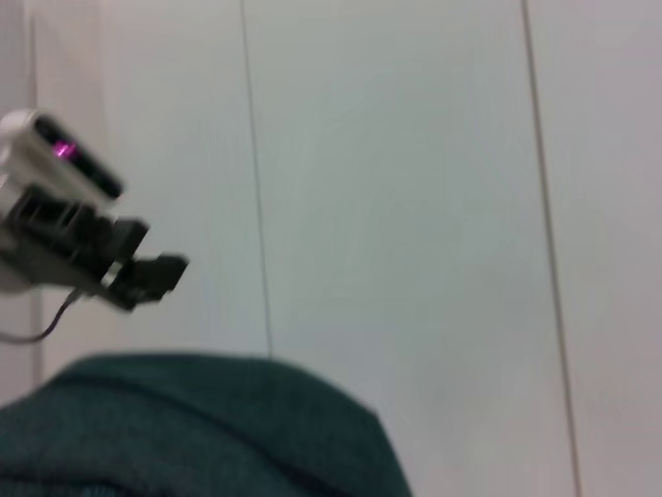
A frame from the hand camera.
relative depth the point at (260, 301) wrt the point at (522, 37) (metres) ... 0.223
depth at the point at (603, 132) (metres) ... 0.468
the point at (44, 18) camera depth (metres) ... 1.151
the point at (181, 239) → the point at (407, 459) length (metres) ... 0.426
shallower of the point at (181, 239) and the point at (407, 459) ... point at (407, 459)
